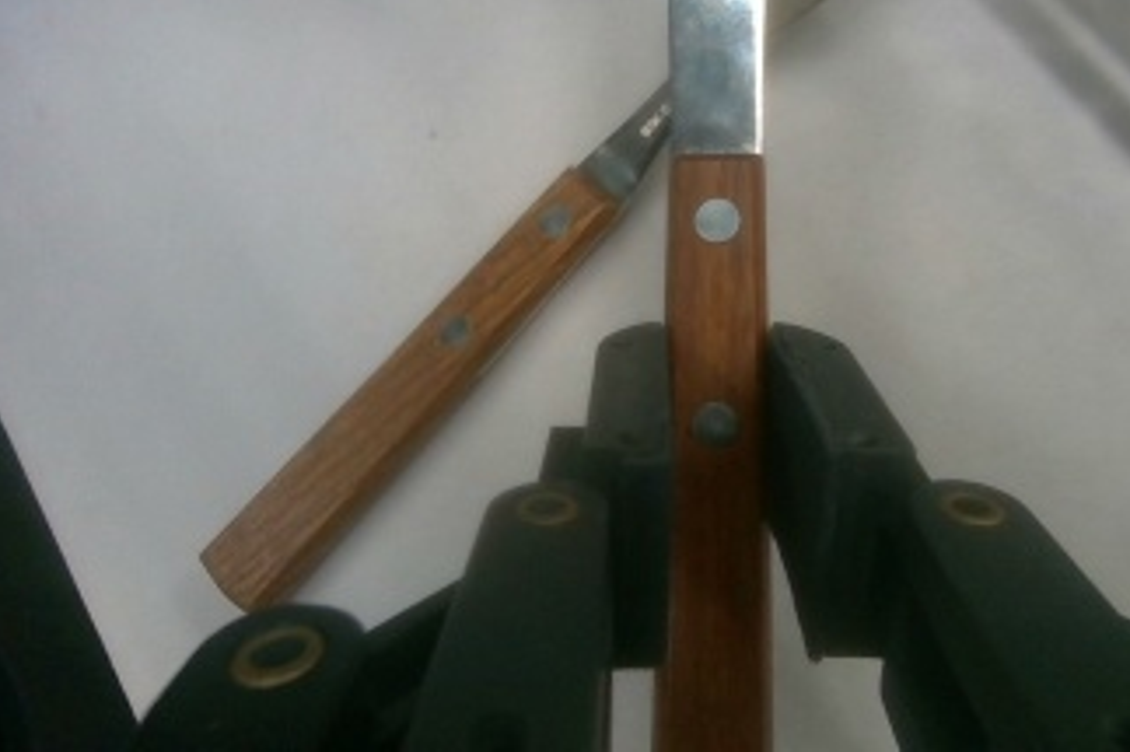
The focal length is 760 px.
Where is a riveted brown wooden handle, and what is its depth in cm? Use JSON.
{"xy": [264, 554], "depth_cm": 13.3}
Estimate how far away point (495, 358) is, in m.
0.140
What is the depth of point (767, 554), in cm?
8.3
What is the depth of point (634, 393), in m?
0.080
